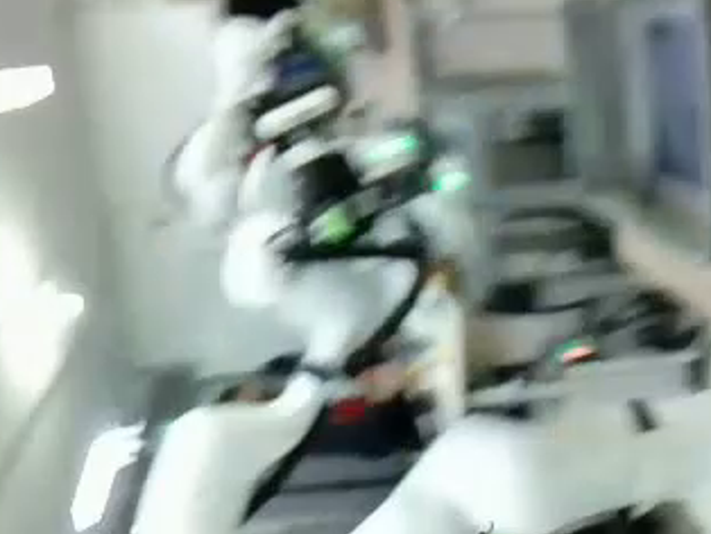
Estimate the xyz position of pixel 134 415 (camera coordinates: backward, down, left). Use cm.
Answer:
(-548.0, 101.8, 151.2)

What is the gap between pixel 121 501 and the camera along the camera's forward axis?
4.44m

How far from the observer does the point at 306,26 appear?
2.43m

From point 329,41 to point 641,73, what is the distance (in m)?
1.86

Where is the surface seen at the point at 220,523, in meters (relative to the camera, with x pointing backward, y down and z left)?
(-0.837, 0.272, 0.139)

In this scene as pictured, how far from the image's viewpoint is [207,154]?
2212mm

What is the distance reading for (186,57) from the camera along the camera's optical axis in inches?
228.94

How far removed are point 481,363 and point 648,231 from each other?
6.632 feet

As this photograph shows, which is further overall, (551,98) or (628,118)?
(551,98)

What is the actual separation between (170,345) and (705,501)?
18.313 feet

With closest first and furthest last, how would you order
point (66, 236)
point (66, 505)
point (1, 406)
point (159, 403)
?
point (1, 406) → point (66, 505) → point (66, 236) → point (159, 403)

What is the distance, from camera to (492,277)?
2.28 meters

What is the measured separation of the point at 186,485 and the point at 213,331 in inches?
210.17

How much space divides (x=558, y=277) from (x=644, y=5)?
1.67 metres

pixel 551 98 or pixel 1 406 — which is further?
pixel 1 406

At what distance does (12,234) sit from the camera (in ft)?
12.90

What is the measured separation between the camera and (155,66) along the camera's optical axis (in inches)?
228.85

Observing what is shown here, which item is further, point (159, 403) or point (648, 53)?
point (159, 403)

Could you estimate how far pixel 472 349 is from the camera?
2.62 m

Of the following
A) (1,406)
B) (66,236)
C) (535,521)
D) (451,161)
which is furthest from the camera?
(66,236)

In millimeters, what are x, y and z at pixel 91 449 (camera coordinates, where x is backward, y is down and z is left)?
(-4622, 1073, 1550)

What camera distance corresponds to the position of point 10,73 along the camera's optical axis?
13.858 ft

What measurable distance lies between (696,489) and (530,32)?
2.94 metres
